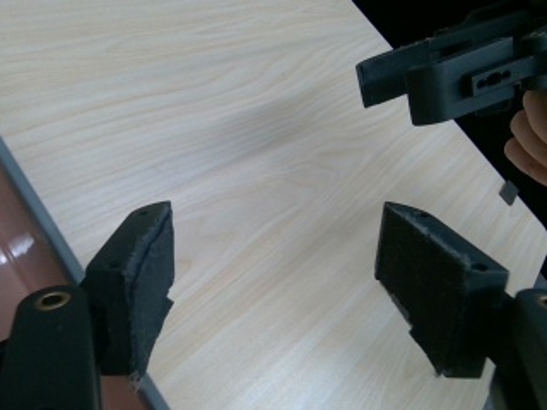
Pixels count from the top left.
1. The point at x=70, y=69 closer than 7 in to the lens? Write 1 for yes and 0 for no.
0
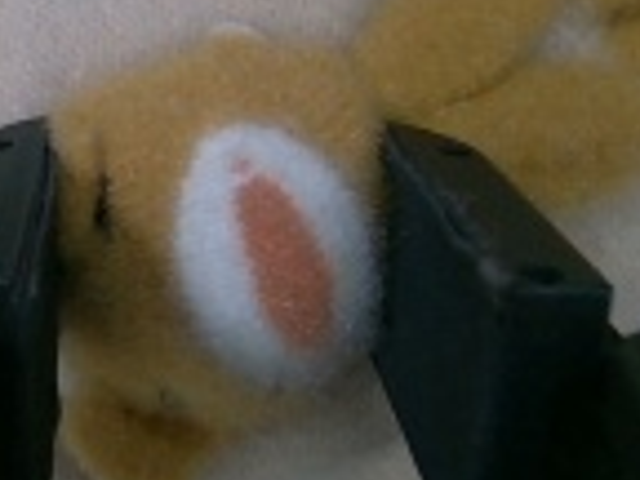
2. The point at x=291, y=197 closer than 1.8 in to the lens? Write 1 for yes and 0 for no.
0
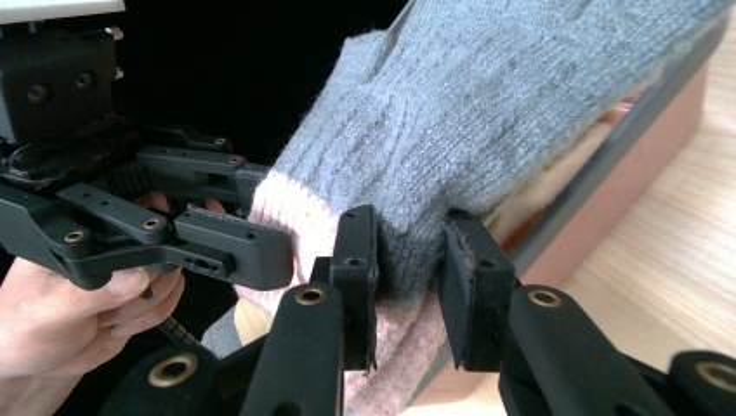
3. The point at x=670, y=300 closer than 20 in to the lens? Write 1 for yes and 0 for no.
1
